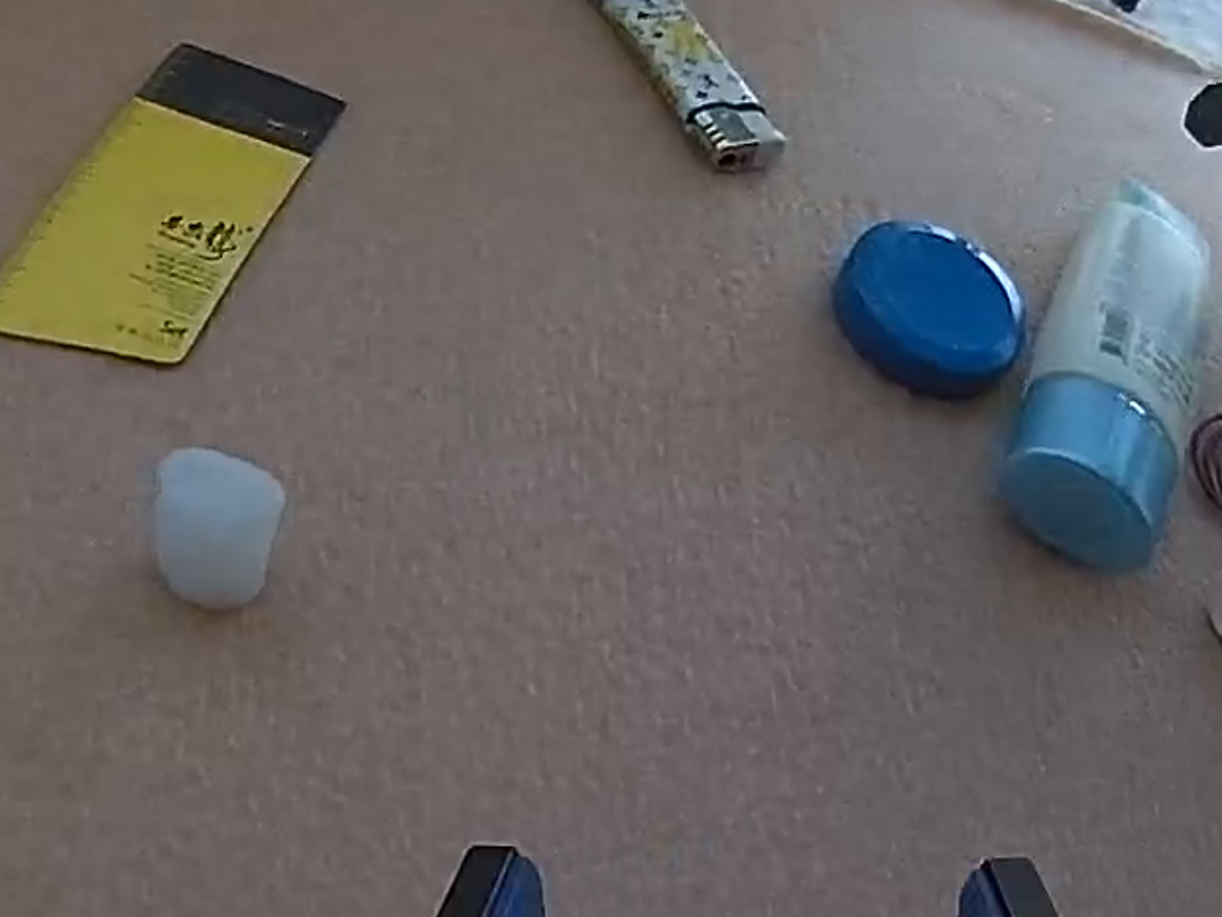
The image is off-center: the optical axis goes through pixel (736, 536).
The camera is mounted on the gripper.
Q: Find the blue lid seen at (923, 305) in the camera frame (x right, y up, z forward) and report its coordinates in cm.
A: 4.2, 6.3, 28.9
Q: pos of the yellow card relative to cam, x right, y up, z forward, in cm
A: -13.0, 8.1, 24.1
